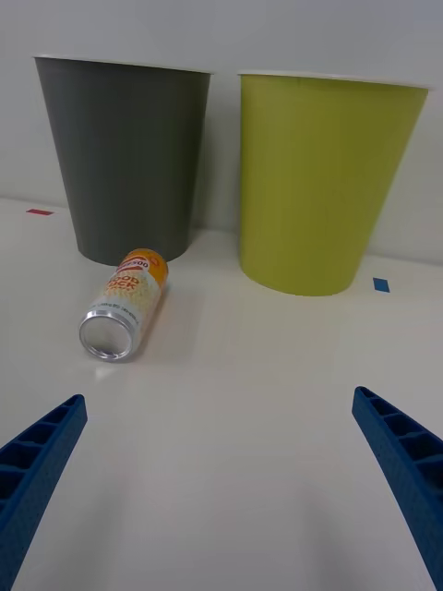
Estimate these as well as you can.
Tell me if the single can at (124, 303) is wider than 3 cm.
Yes
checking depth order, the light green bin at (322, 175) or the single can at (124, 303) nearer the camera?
The single can
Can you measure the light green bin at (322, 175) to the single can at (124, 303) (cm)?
22.7 cm
